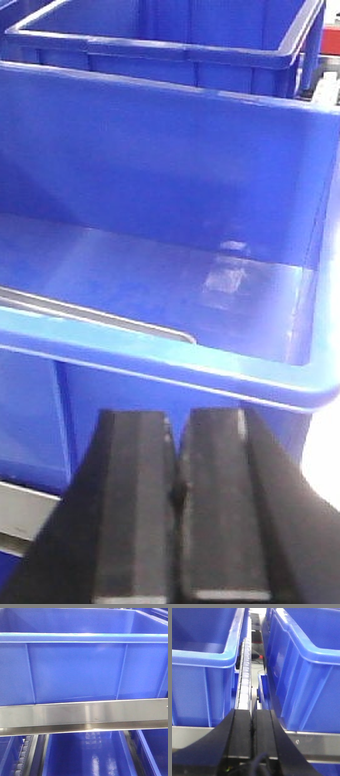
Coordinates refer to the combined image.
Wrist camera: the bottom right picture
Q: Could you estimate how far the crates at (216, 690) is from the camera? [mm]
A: Roughly 258 millimeters.
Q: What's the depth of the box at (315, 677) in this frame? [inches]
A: Roughly 9.2 inches.
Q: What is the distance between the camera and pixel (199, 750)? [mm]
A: Roughly 68 millimeters.
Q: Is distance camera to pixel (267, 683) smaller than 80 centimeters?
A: Yep.
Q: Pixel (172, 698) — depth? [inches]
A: Roughly 10.7 inches.
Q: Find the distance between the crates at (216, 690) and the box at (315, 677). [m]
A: Roughly 0.141 meters.
